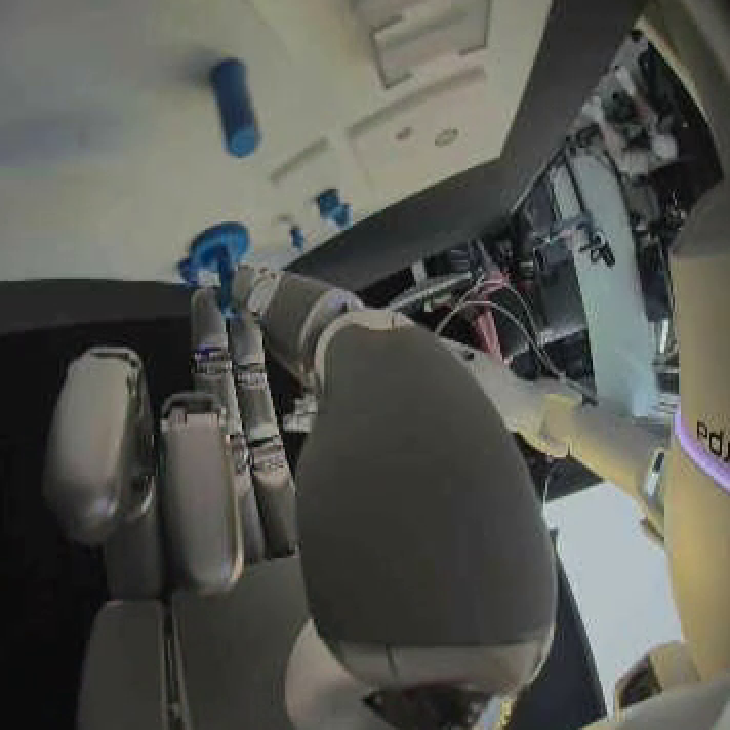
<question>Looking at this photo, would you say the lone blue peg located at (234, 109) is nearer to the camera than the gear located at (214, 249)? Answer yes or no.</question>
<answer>Yes</answer>
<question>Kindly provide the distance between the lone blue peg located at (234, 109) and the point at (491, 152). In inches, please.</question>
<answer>12.1 in</answer>
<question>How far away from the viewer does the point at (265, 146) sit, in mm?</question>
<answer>164 mm</answer>
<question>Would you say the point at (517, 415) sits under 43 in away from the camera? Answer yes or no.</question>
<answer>Yes</answer>
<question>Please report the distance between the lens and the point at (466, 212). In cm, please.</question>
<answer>47.4 cm</answer>
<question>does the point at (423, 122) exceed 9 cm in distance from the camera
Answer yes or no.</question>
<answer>Yes</answer>
